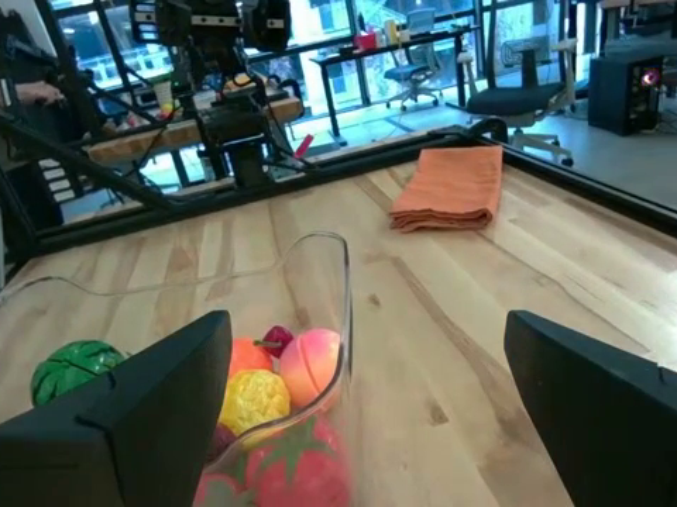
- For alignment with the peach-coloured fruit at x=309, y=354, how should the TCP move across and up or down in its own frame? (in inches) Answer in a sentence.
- To center the peach-coloured fruit at x=309, y=354 on the tool axis, the gripper moves 1.2 inches to the left and 4.4 inches down.
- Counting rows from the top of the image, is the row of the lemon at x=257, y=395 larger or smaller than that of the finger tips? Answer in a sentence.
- The row number is larger for the lemon at x=257, y=395.
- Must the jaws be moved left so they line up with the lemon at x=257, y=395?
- Yes
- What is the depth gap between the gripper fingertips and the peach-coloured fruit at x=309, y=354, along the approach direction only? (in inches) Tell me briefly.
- 6.3 inches along the approach axis.
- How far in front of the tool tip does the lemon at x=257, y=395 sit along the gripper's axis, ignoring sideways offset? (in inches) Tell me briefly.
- About 5.0 inches.
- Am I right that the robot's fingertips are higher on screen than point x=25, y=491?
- Yes.
